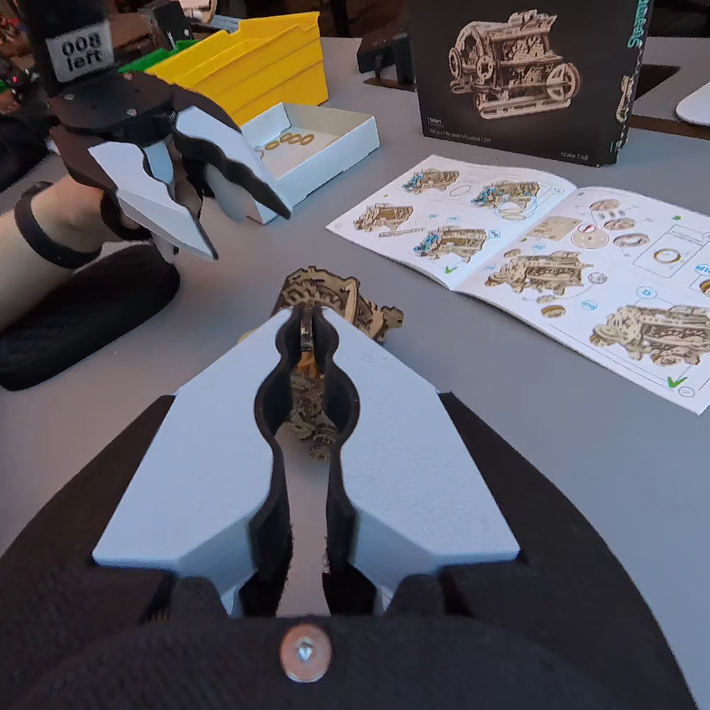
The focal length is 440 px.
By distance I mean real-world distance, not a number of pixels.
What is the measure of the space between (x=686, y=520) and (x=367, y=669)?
0.203 metres

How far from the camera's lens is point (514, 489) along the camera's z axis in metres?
0.078

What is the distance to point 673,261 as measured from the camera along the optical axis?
0.948 ft

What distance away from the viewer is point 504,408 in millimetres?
250

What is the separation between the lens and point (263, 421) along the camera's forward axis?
9.0cm

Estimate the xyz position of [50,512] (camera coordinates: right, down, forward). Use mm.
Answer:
(-49, 25, 66)

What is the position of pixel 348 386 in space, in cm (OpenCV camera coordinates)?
(-0.2, 0.7, 9.8)

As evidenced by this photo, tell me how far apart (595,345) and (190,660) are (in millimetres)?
265

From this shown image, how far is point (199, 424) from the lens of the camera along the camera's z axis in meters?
0.086

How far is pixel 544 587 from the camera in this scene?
0.064 metres

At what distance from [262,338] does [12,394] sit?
1.215 ft

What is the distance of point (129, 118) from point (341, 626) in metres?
0.293

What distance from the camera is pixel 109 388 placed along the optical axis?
13.04 inches

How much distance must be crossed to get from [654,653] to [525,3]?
40.7cm

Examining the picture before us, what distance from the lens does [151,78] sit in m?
0.272

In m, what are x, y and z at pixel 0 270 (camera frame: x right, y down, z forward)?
(-0.286, -0.068, 0.324)

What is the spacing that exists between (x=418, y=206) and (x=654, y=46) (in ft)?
1.091

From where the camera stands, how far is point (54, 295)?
1.295 ft
